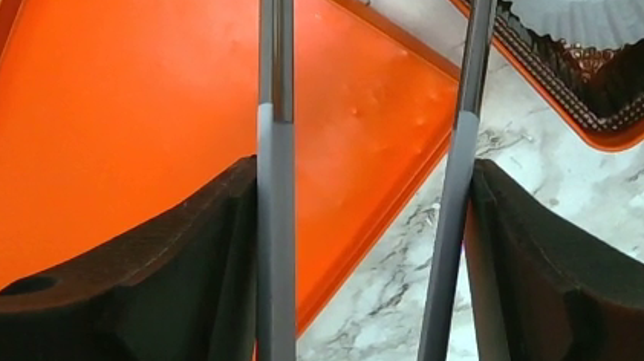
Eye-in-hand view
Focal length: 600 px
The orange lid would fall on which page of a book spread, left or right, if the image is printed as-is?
left
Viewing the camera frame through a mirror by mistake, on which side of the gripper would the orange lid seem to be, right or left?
right
